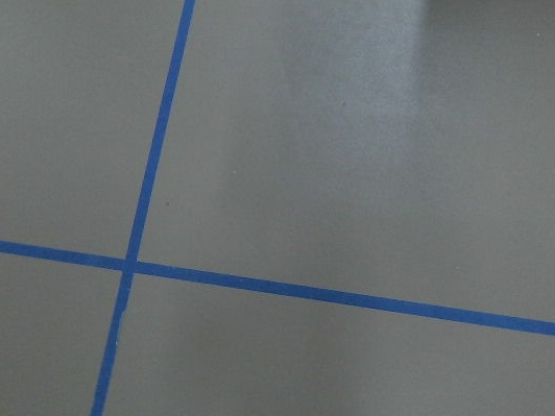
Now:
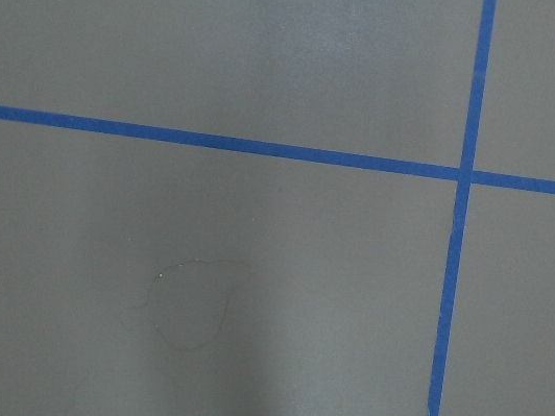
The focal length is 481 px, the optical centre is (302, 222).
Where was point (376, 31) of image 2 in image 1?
[527, 198]
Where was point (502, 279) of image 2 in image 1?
out of view
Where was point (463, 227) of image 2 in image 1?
out of view
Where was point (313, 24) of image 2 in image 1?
[466, 191]
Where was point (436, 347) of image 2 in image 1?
out of view
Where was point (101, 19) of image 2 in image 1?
[270, 188]
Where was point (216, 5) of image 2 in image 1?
[375, 175]
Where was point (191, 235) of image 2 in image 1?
[351, 395]
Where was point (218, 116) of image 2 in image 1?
[377, 277]
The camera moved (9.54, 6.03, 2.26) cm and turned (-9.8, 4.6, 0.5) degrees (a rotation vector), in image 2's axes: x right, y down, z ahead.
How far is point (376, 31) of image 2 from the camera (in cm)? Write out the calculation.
Match in image 1: (527, 198)
Lens distortion: small
Corrected for the turn = (527, 198) rotated by (9.8, -4.6, -0.5) degrees = (486, 114)
Disparity in x = 486 - 376 = 110 px
Pixels from centre = 486 - 302 = 184 px
Depth = (focal length * move right - pixels from centre * move ahead) / disparity = (481 * 9.54 - 184 * 2.26) / 110 = (4588.74 - 415.84) / 110 = 4172.9 / 110 = 37.9 cm
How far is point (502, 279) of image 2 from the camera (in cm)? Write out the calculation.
Match in image 1: out of view, so can't triangulate
Estimated depth ~ 38.2 cm
